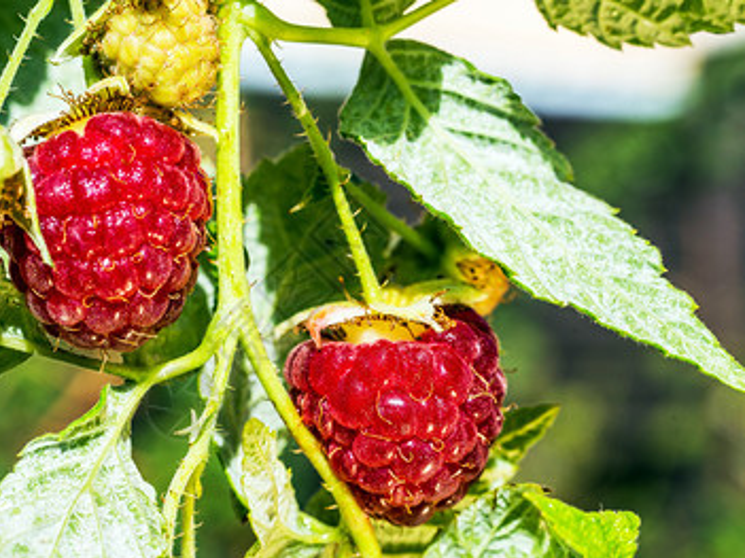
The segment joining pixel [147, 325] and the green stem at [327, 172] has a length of three centimetres.
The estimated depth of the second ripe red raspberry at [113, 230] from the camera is seventeen centimetres.
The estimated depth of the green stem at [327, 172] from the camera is eighteen centimetres.
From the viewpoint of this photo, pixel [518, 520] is eighteen centimetres away.
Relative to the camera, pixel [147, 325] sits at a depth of seventeen centimetres.
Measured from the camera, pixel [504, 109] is nineteen centimetres away.
